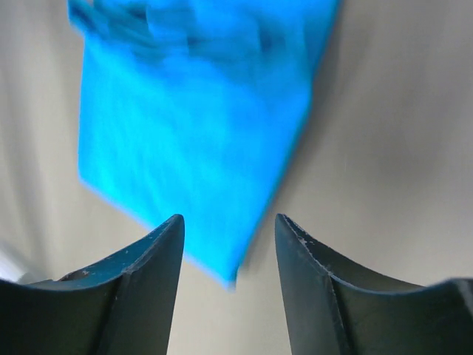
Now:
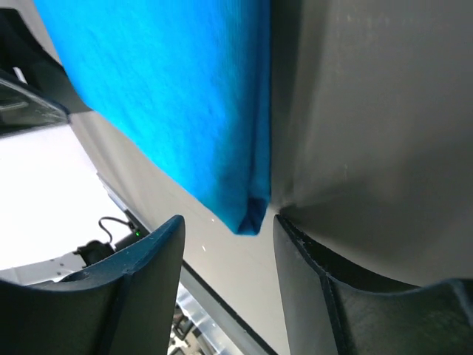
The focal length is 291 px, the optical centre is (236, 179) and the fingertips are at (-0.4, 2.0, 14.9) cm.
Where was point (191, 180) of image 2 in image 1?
[197, 244]
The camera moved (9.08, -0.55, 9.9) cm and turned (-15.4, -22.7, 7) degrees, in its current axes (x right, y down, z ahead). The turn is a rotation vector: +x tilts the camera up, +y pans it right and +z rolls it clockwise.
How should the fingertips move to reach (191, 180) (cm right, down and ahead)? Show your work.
In image 1: (197, 244)
Lens distortion: small
Corrected for the turn = (197, 244) rotated by (15.4, 22.7, -7) degrees = (318, 162)
Disparity in x = 318 − 191 = 127 px
Pixels from centre = 318 − 236 = 82 px
Depth = (focal length × move right − pixels from centre × move ahead) / disparity = (291 × 9.08 − 82 × 9.9) / 127 = (2642.28 − 811.8) / 127 = 1830.48 / 127 = 14.4 cm
Right of the camera = (x − centre x) × depth / focal length = (191 − 236) × 14.4 / 291 = -2.2 cm
Down from the camera = (y − centre y) × depth / focal length = (180 − 179) × 14.4 / 291 = 0.0 cm
Offset = (right, down, depth) − fingertips = (-2.2, 0.0, 14.4) − (-0.4, 2.0, 14.9) = (-1.8, -2.0, -0.5) cm
Between the fingers? maybe
